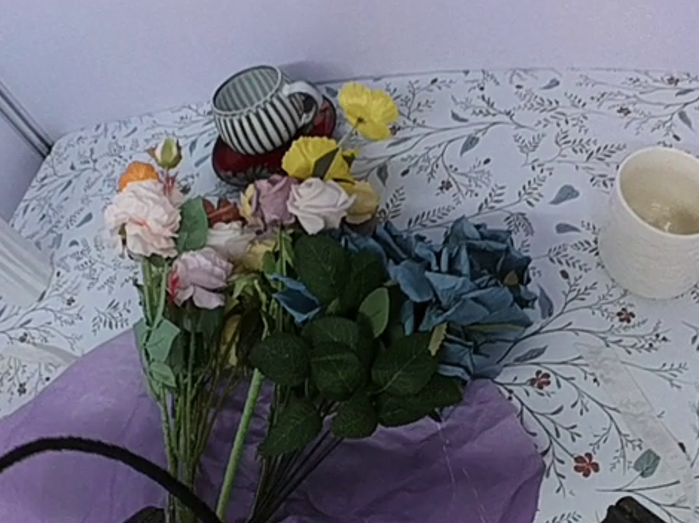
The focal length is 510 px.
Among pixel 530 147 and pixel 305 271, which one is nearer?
pixel 305 271

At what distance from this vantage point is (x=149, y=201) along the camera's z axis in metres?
0.39

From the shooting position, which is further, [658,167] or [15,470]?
[15,470]

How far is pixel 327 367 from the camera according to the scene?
13.11 inches

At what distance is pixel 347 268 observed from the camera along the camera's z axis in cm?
34.5

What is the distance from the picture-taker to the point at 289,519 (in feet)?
1.13

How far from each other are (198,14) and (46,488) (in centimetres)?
57.5

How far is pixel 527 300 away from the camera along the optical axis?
362mm

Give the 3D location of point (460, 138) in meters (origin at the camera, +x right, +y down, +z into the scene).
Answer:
(0.117, -0.131, 0.520)

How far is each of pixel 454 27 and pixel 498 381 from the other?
394 millimetres

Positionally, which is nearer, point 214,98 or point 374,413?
point 374,413

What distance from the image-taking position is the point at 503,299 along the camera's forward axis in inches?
12.59

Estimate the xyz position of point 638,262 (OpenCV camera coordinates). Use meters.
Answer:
(0.219, -0.001, 0.341)

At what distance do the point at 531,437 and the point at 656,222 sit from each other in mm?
216

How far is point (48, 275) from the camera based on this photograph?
1.967 feet

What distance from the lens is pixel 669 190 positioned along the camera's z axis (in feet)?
1.18

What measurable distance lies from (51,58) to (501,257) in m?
0.73
